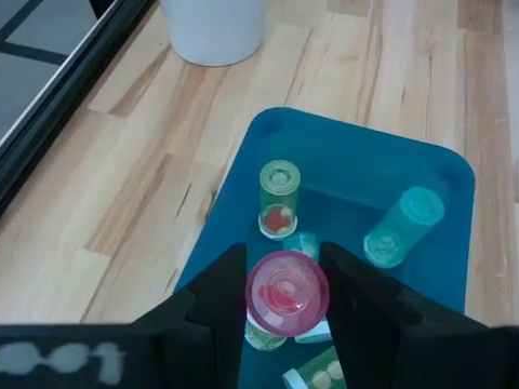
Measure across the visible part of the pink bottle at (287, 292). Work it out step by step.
Actual size ≈ 2.2 cm
Opposite edges: (287, 251), (287, 336)
Apparent size = 336 − 251 = 85 px
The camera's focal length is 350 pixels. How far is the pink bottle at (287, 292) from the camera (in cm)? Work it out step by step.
Depth = focal length × actual size / apparent size = 350 × 2.2 / 85 = 9.1 cm
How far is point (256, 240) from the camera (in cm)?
23.9
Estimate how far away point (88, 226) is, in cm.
25.1
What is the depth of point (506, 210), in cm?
24.9
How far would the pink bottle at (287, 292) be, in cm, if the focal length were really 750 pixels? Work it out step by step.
Depth = focal length × actual size / apparent size = 750 × 2.2 / 85 = 19.4 cm
